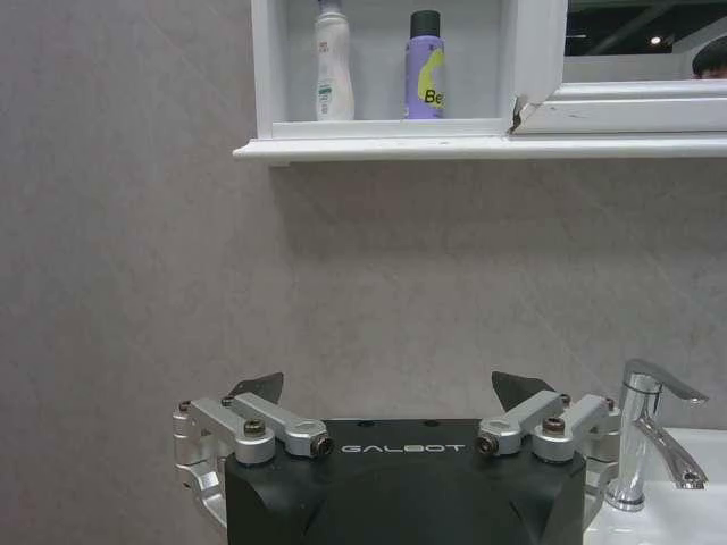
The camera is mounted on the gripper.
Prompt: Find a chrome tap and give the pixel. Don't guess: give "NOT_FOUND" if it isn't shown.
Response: [648, 437]

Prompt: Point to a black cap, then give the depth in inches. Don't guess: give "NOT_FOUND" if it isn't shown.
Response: [425, 24], 19.5 inches

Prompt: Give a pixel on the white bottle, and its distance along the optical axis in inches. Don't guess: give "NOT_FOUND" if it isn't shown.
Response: [331, 61], 20.1 inches

